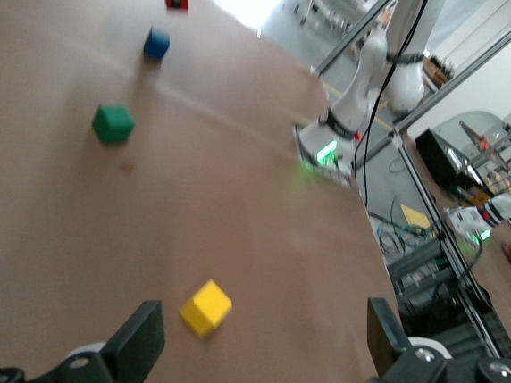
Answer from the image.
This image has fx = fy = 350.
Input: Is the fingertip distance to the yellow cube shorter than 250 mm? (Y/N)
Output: N
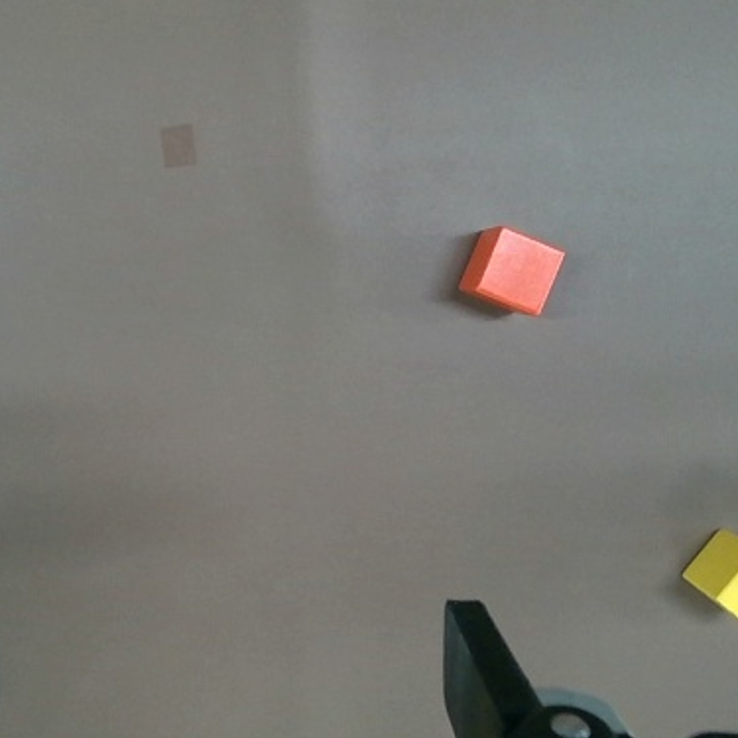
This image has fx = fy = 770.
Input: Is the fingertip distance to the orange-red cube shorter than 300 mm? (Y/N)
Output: N
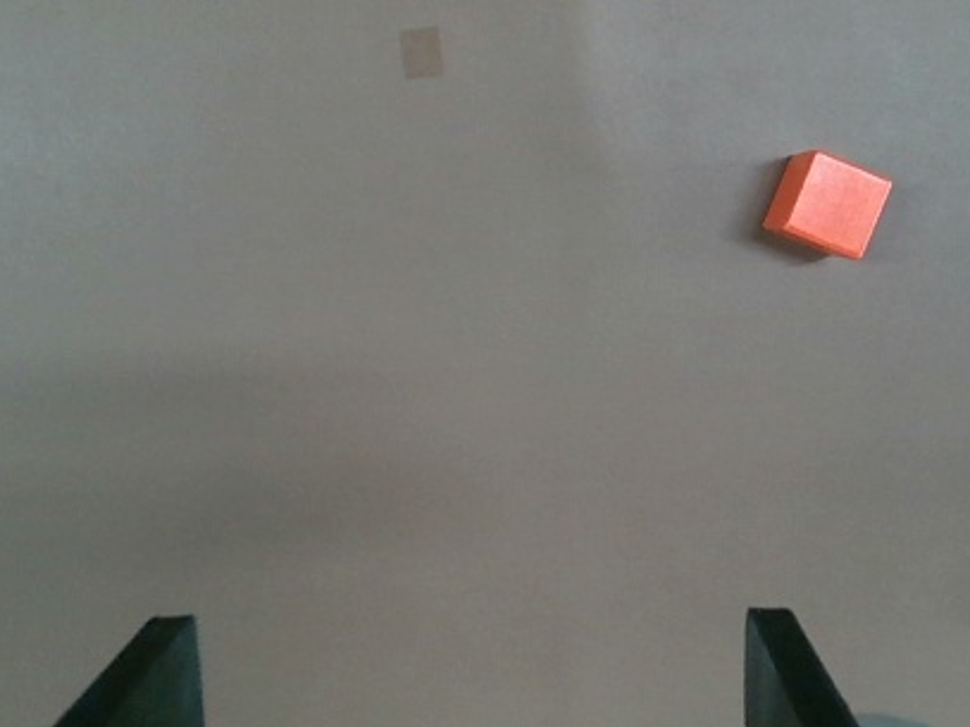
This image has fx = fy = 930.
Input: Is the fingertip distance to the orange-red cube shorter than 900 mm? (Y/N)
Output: Y
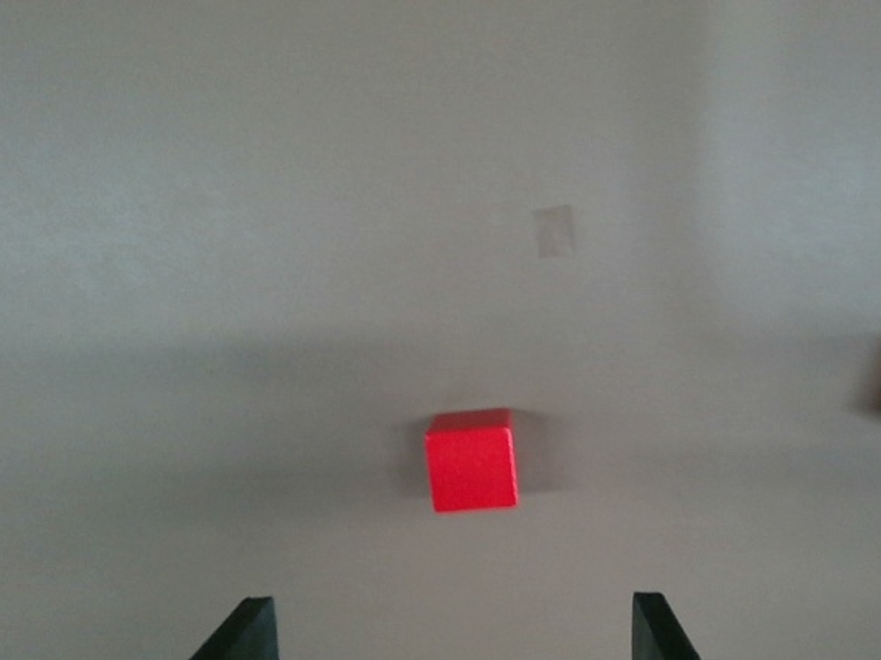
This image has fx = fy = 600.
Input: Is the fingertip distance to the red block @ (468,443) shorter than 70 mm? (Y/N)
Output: N
